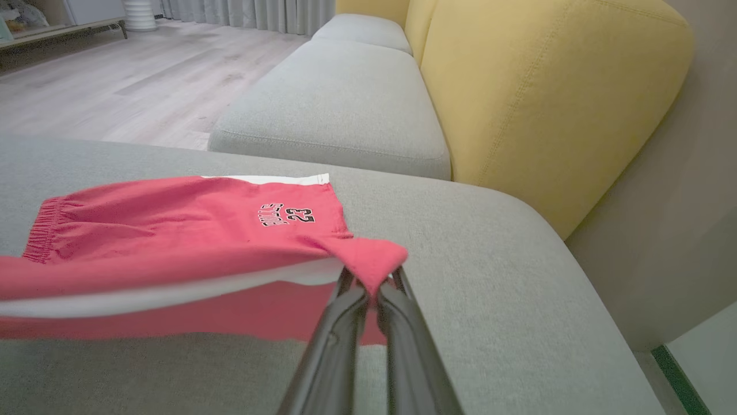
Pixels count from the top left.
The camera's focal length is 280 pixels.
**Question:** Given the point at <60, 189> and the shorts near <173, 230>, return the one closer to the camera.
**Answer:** The shorts near <173, 230>

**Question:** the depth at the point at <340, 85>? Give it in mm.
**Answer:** 795 mm

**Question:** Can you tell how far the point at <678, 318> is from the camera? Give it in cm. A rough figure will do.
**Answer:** 59 cm

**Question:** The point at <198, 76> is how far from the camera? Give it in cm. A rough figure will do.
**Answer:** 175 cm

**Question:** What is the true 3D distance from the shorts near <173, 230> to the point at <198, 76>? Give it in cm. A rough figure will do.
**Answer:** 196 cm

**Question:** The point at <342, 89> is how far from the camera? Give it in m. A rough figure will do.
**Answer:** 0.77 m

